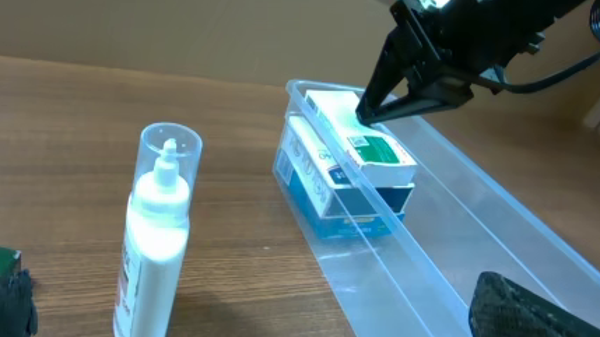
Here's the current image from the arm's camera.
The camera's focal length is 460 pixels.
The bottle at (x=154, y=252) within 11 inches of the fingers' ends? yes
The blue box at (x=327, y=185) within 6 inches of the fingers' ends? no
The container at (x=494, y=259) within 5 inches of the fingers' ends? no
